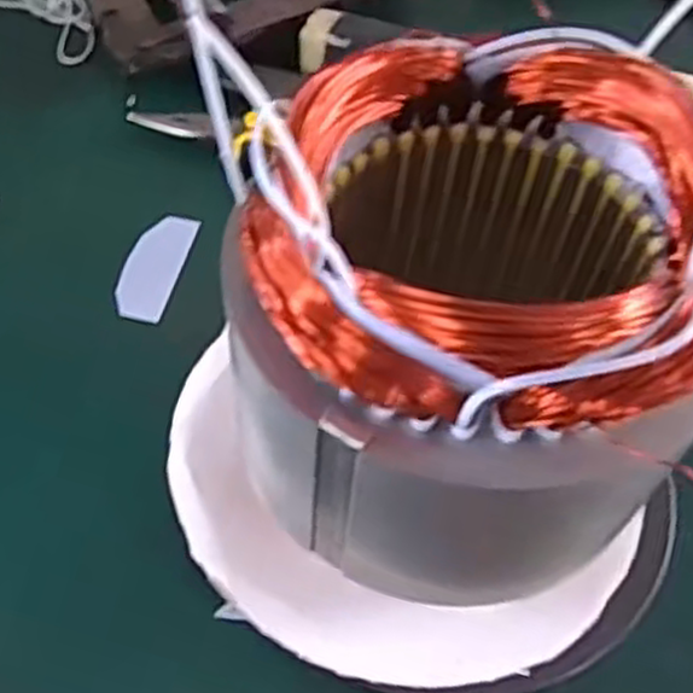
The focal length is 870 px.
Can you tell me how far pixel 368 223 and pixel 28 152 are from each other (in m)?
0.271

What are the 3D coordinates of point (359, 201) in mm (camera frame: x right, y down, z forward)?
(2, -53, 324)

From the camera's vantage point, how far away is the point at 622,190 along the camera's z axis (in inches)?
11.88

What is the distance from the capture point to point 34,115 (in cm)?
52.5

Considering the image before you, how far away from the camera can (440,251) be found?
1.188 ft

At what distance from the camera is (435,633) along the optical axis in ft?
1.151

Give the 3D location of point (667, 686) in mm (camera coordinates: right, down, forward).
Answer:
(114, 127, 353)

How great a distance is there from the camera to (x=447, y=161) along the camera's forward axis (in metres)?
0.323

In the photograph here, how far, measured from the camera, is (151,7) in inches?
20.99

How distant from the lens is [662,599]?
36.8 cm

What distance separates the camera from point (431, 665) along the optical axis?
34.3 cm

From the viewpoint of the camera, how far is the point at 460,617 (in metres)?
0.356

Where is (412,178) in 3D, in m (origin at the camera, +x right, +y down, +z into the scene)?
(0.020, -0.060, 0.325)
